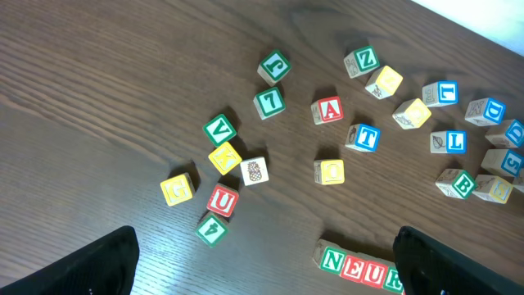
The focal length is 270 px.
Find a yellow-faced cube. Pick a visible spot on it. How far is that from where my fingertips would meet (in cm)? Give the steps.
Where the fingertips would meet: at (261, 242), depth ≈ 9.5 cm
Yellow-faced cube: at (224, 156), depth ≈ 32.0 cm
Ahead = object depth - fingertip depth = 32.0 - 9.5 = 22.5 cm
Right of the fingertips ≈ -4.6 cm
Down from the fingertips ≈ -2.3 cm
Straight-line distance = sqrt(ahead^2 + right^2 + down^2) = sqrt(22.5^2 + (-4.6)^2 + (-2.3)^2) = 23.1 cm
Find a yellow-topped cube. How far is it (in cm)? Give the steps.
Pixel: (386, 79)
Edge pixels: (373, 74), (395, 91)
Span in pixels = sqrt((395 - 373)^2 + (91 - 74)^2) = 28 px
Real span ≈ 3.7 cm
Distance = focal length * real span / span in pixels = 270 * 3.7 / 28 = 35.7 cm
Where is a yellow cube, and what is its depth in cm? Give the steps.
Pixel: (177, 187)
Edge pixels: (163, 195), (192, 184)
Span in pixels = sqrt((192 - 163)^2 + (195 - 184)^2) = 31 px
Real span ≈ 3.4 cm
Distance = focal length * real span / span in pixels = 270 * 3.4 / 31 = 29.6 cm
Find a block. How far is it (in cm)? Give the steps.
Pixel: (486, 109)
Edge pixels: (485, 98), (485, 125)
Span in pixels = 125 - 98 = 27 px
Real span ≈ 3.9 cm
Distance = focal length * real span / span in pixels = 270 * 3.9 / 27 = 39.0 cm
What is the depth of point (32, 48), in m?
0.32
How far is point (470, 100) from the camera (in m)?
0.40
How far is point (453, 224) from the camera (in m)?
0.39
